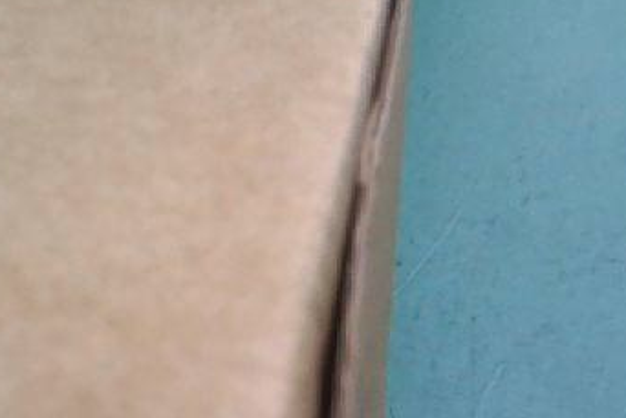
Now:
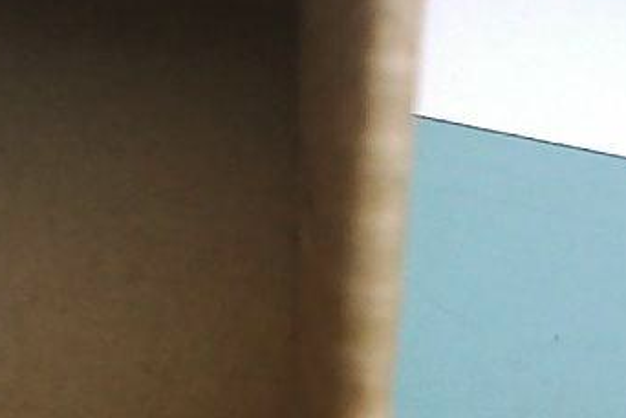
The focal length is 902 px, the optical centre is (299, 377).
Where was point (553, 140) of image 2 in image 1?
out of view
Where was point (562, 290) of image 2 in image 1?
out of view
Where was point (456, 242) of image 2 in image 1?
out of view
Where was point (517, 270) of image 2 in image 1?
out of view
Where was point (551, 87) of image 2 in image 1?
out of view
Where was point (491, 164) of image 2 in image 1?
out of view
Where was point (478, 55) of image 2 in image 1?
out of view
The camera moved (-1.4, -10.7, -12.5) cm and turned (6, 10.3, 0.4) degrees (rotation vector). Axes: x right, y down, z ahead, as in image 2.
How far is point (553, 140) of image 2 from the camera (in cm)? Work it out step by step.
Same point in image 1: out of view, so can't triangulate
Depth by eye ≈ 57.3 cm
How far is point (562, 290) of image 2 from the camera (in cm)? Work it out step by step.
Same point in image 1: out of view, so can't triangulate
Depth by eye ≈ 51.4 cm
